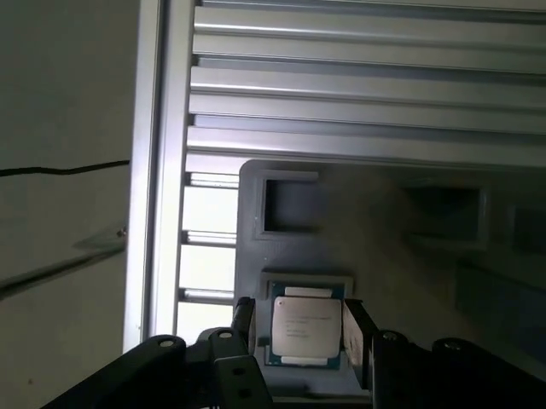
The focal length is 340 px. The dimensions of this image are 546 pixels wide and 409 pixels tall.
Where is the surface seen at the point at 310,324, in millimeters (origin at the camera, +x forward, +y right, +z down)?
(207, 23, 71)

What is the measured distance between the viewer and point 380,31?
0.221 m

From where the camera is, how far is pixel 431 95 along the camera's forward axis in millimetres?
222

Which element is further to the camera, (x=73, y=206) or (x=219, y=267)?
(x=73, y=206)

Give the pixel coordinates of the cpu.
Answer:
(306,323)

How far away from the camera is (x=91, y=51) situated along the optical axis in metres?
1.042

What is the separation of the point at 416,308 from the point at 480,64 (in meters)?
0.167

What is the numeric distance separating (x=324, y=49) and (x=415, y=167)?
3.86 inches

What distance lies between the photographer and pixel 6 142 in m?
1.058

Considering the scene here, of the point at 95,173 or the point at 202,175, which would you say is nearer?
the point at 202,175

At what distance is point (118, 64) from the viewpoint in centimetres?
104.0

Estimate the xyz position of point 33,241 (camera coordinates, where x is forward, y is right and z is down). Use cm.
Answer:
(106.1, -76.4, 10.6)

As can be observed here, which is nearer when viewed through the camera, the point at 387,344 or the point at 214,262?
the point at 387,344

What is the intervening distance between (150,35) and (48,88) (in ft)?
3.510

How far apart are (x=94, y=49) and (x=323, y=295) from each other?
116.0 centimetres

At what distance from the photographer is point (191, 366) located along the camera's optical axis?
106 mm

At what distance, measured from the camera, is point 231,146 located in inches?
8.91

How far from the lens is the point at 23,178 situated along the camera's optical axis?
105.8 cm
